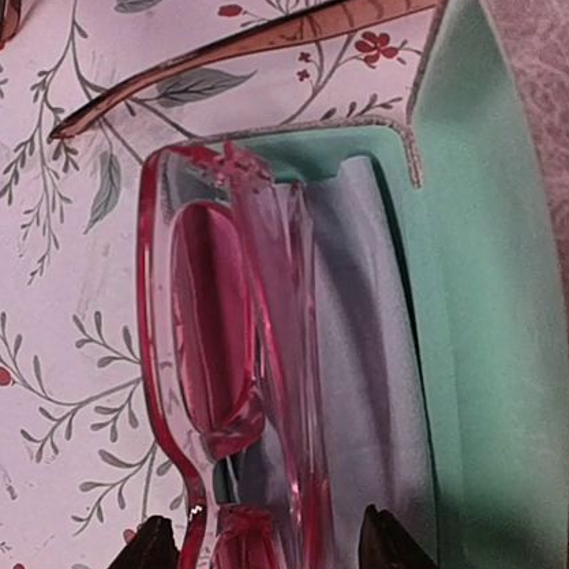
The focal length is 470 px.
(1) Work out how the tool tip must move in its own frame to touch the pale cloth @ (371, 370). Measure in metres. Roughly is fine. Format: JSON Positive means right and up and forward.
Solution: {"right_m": 0.03, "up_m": 0.02, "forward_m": 0.03}
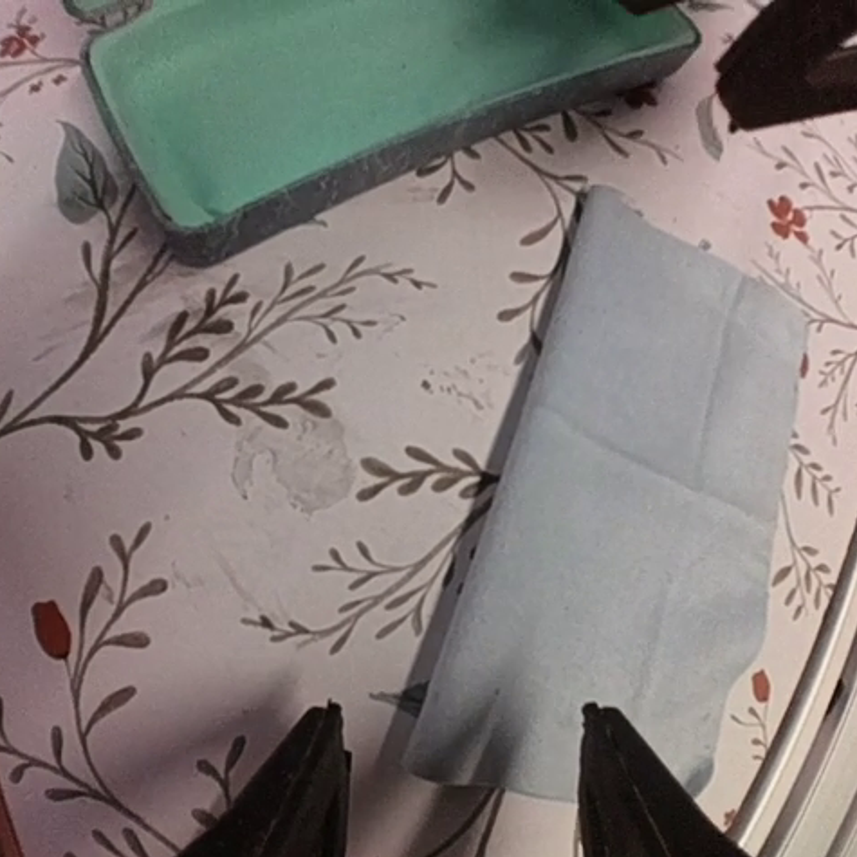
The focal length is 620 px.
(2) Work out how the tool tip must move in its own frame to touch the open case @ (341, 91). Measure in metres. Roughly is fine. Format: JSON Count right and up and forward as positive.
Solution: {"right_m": -0.03, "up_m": 0.10, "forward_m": 0.09}
